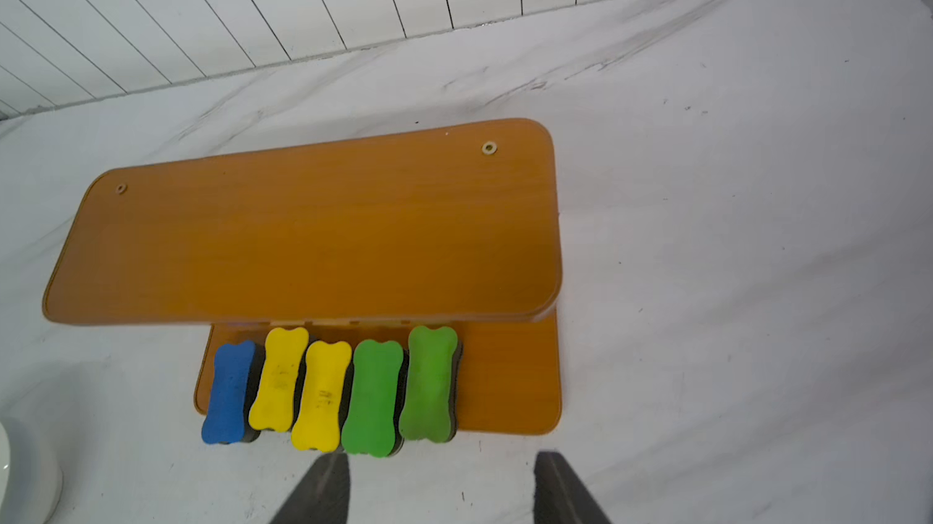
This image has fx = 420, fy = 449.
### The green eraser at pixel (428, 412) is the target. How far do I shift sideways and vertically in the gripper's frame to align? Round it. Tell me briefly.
Go 1 cm left and 13 cm down.

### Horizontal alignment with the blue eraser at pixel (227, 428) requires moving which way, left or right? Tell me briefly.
Left, as far as I can tell.

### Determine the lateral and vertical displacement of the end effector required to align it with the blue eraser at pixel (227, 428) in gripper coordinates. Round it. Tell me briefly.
It's 16 cm left and 17 cm down.

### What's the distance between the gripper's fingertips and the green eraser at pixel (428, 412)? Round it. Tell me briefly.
19 cm from the fingertips.

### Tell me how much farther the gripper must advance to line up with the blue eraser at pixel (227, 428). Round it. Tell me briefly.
Looks like 16 cm.

